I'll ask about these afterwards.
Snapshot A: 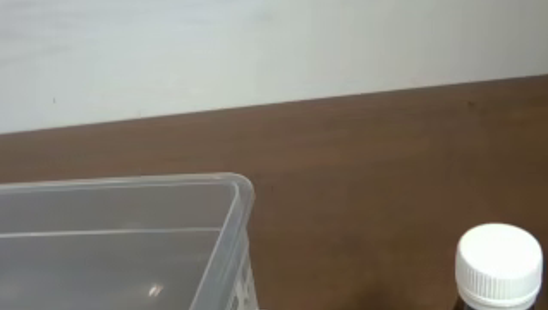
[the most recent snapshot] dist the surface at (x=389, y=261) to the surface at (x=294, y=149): 7.5 inches
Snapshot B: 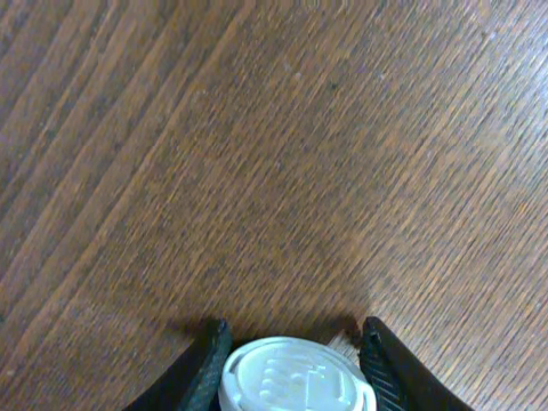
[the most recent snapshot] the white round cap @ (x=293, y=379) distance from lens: 3.3 inches
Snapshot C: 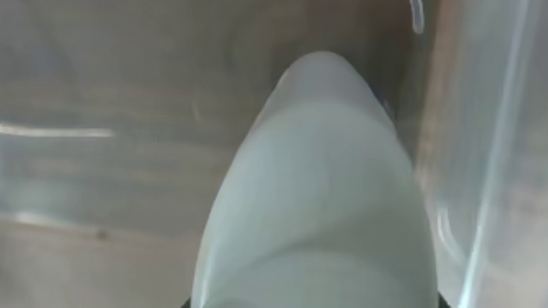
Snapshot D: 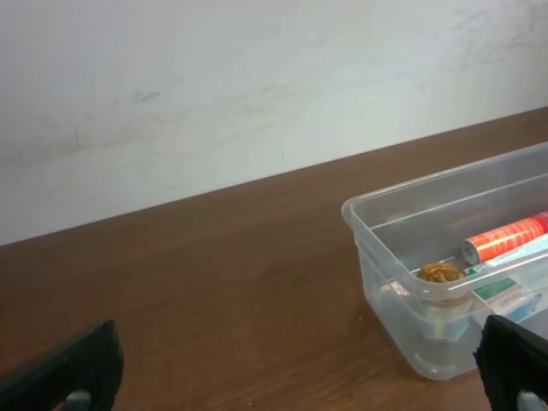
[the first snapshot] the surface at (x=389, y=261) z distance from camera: 14.6 inches
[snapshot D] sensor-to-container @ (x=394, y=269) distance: 9.2 inches
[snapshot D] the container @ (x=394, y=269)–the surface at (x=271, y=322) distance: 6.0 inches
